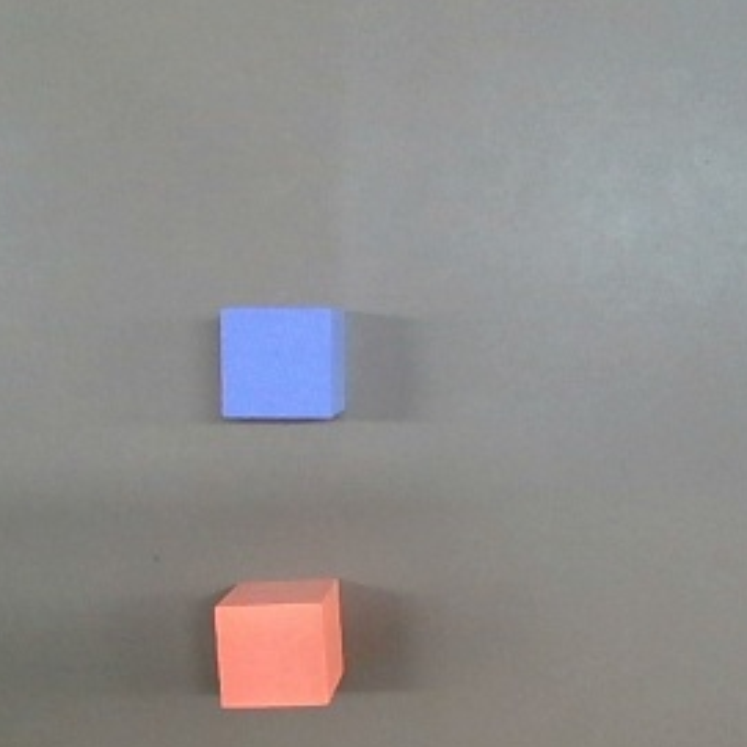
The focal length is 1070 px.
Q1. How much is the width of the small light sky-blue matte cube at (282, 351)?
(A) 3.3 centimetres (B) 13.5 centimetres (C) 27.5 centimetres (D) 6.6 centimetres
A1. D

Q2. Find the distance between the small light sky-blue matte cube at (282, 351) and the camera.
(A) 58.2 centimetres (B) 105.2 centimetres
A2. A

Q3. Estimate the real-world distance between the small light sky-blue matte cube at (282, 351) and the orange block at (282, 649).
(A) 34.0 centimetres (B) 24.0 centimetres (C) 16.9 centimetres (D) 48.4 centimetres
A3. C

